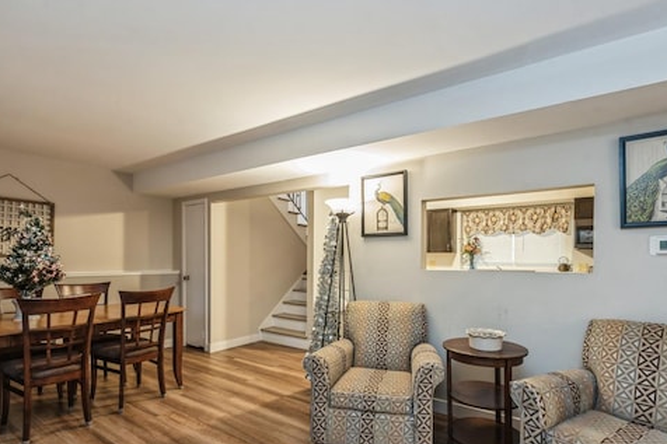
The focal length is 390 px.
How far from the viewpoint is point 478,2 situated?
166cm

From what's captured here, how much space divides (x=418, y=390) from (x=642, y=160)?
1.89 m

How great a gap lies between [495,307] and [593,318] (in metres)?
0.61

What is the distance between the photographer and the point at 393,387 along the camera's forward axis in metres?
2.38

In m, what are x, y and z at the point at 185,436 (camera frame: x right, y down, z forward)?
(-1.01, 1.48, 2.64)

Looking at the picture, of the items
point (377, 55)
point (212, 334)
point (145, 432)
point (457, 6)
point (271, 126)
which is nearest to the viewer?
point (457, 6)

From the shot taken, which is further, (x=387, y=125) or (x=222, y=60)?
(x=387, y=125)

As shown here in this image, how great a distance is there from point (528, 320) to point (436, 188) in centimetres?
119

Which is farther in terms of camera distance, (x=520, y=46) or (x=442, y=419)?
(x=442, y=419)

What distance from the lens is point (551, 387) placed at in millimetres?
1874

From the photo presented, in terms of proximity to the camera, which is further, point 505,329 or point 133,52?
point 505,329

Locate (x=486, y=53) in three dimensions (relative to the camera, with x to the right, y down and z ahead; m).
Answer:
(0.80, -0.87, 2.06)

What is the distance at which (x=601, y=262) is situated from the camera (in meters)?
2.37

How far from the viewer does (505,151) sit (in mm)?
2776

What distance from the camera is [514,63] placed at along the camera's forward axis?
215 cm

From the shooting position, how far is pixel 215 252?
5066 millimetres

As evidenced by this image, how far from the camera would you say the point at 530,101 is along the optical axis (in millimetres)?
2124

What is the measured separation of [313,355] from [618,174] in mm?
2199

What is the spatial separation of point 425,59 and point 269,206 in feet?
13.1

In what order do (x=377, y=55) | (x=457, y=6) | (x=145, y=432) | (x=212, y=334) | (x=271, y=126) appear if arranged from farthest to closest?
1. (x=212, y=334)
2. (x=271, y=126)
3. (x=145, y=432)
4. (x=377, y=55)
5. (x=457, y=6)

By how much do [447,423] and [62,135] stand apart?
3.95m

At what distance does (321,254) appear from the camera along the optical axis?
4711mm

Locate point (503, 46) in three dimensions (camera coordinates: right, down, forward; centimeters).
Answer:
(86, -88, 199)
